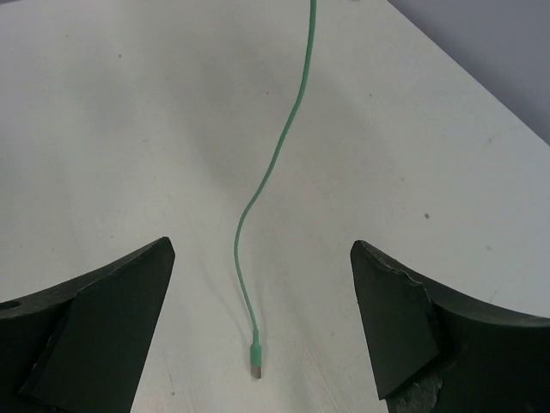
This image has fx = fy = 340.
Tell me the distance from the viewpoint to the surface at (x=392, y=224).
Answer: 0.393 meters
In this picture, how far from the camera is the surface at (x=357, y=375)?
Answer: 0.313 meters
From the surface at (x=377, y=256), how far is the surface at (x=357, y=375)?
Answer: 0.237 meters
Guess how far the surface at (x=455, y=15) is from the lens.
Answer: 0.515 meters
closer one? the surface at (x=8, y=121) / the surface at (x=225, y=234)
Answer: the surface at (x=225, y=234)
